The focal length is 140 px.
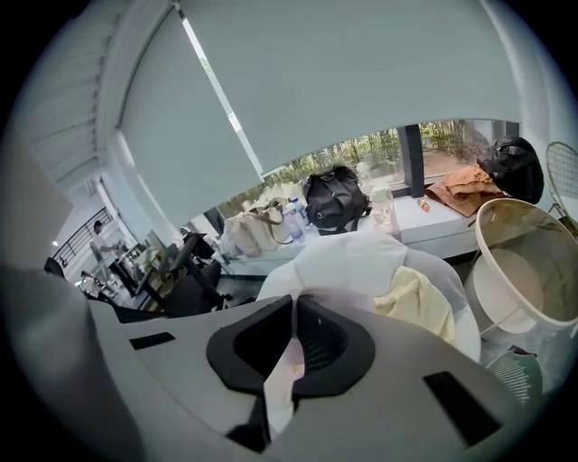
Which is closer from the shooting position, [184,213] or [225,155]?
[225,155]

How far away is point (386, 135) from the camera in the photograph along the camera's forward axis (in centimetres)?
61.3

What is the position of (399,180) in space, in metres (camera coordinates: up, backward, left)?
(0.320, -0.705, -0.644)

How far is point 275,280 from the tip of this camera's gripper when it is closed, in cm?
52.1

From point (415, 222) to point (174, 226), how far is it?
7.680 feet

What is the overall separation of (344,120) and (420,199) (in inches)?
21.36

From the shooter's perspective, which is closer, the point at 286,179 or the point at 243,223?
the point at 243,223

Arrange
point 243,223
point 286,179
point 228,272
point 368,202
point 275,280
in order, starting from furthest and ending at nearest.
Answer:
1. point 228,272
2. point 286,179
3. point 243,223
4. point 368,202
5. point 275,280

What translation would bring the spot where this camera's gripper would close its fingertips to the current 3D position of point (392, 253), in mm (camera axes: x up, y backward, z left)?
(-24, -326, -354)

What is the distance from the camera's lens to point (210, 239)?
3.426 ft

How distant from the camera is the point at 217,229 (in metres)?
1.26

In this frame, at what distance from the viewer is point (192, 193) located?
3.259 ft

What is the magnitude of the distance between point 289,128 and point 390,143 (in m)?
0.59

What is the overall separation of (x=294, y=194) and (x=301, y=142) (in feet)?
1.57

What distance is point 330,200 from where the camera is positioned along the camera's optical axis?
693 millimetres

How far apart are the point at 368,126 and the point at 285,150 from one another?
1.334ft

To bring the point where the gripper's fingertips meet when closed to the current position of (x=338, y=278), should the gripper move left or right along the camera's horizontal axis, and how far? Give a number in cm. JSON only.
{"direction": "right", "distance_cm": 17.8}

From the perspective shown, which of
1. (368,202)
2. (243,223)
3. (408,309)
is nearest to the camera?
(408,309)

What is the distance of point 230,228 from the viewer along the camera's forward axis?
2.447 feet

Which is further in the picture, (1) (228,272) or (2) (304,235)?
(1) (228,272)

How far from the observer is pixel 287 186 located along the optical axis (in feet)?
3.67

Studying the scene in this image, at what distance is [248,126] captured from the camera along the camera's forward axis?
0.59 meters

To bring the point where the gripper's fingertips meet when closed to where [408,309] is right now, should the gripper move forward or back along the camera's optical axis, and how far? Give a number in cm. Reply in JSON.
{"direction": "forward", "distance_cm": 21.1}

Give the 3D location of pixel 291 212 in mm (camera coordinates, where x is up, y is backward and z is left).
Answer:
(104, -722, 28)

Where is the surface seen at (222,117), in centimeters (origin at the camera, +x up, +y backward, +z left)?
(64.3, -57.6, 41.6)

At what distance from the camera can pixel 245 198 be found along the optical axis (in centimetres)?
147.1

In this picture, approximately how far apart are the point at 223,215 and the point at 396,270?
1.45 meters
